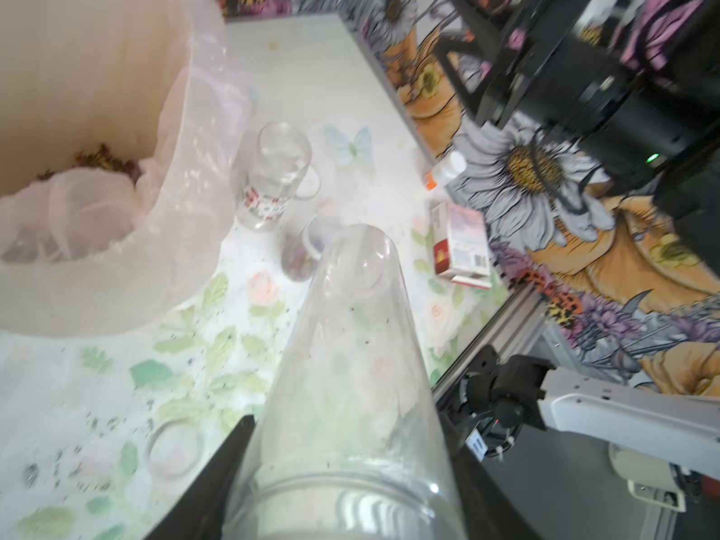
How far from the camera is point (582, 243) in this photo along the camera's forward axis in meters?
0.629

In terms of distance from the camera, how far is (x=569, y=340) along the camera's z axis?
0.738 metres

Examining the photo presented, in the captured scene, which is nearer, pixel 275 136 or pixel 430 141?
pixel 275 136

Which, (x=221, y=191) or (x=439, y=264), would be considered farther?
(x=439, y=264)

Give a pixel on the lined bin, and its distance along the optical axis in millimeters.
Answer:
(61, 68), 244 millimeters

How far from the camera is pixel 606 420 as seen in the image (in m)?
0.372

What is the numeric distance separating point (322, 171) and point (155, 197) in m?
0.405

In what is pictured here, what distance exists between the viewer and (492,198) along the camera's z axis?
0.716 meters

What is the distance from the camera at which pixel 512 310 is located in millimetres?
675

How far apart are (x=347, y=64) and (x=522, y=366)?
2.093 feet

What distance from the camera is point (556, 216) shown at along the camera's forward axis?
63.9cm

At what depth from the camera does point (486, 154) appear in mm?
682

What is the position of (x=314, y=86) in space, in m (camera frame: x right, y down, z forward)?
(-0.092, -0.340, 0.589)

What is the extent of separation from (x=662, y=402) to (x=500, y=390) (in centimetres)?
16.6

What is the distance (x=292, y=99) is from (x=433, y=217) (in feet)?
1.138

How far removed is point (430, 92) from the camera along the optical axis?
2.317ft

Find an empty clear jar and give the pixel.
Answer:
[353, 374]

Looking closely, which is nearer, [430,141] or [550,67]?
[550,67]

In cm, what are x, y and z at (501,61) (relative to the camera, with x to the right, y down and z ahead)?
(10.8, -15.0, 23.5)
